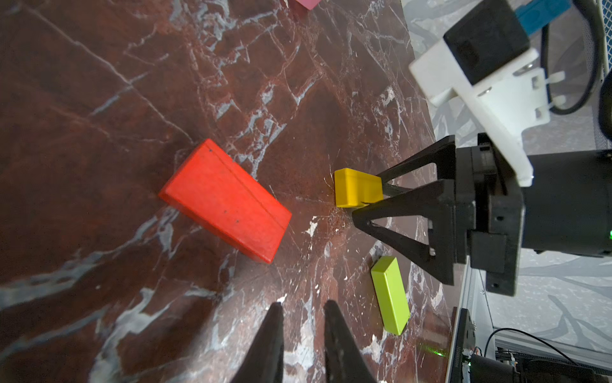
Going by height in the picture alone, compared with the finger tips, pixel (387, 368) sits lower.
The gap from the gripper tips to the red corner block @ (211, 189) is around 66 millimeters.
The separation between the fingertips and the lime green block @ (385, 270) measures 129 millimeters.
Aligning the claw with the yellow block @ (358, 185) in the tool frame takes 46 millimeters right and 9 millimeters up.
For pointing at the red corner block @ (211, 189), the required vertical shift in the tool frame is up.
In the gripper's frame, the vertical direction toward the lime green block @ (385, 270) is down.
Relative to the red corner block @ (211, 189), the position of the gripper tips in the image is lower.
